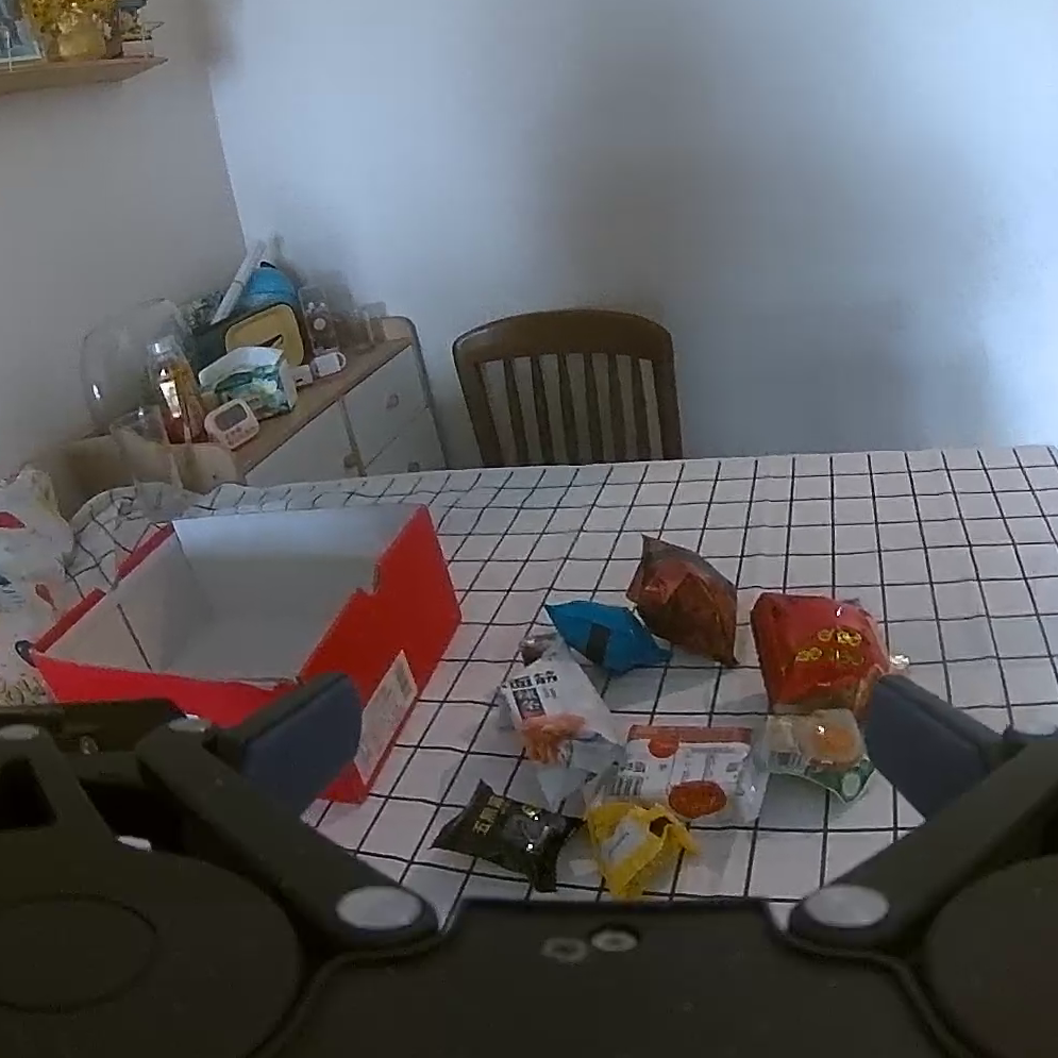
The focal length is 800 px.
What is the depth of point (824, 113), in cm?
113.8
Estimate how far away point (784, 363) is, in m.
1.359
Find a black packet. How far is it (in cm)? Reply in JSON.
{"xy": [511, 830], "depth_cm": 37.9}
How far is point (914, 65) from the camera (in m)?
1.067
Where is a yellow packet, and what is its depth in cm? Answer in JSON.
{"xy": [634, 846], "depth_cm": 34.9}
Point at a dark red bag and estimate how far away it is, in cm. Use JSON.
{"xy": [687, 602], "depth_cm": 50.7}
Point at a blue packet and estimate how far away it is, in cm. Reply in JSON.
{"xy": [607, 634], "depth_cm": 49.0}
